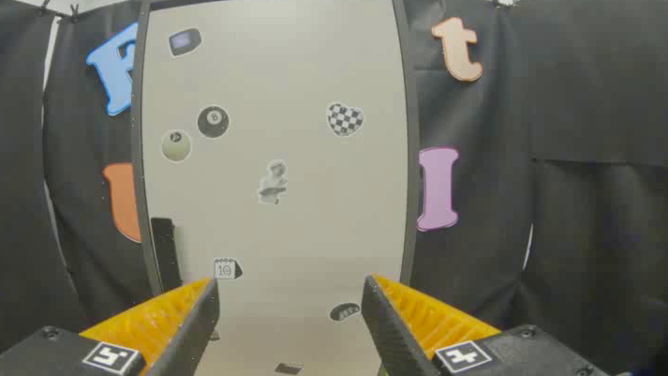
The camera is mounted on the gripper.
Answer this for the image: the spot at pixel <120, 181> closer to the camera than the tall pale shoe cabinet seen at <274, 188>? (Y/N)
N
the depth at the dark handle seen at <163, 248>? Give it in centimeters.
~38.6 centimeters
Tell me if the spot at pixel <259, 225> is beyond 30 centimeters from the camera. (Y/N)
Y
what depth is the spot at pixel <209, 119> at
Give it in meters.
~0.382 meters
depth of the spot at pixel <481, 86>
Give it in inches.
~42.6 inches
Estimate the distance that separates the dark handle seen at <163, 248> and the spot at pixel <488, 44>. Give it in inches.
~53.3 inches
